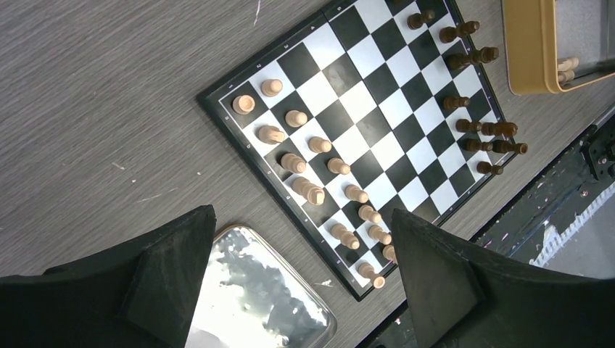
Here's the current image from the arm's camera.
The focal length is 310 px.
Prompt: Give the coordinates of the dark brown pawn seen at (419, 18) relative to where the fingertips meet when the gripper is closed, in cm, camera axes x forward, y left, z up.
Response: [16.8, -11.8, 17.8]

